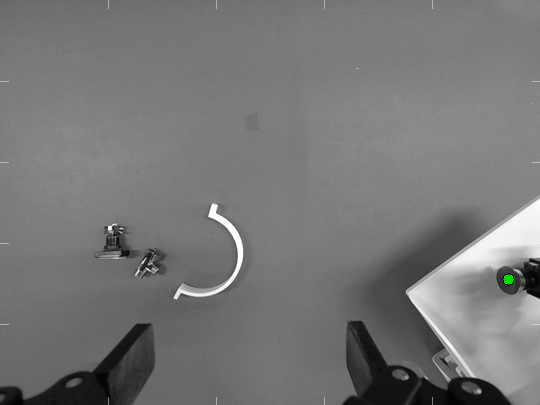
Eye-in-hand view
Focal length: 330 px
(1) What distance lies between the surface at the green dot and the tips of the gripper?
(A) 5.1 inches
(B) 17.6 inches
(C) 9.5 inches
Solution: B
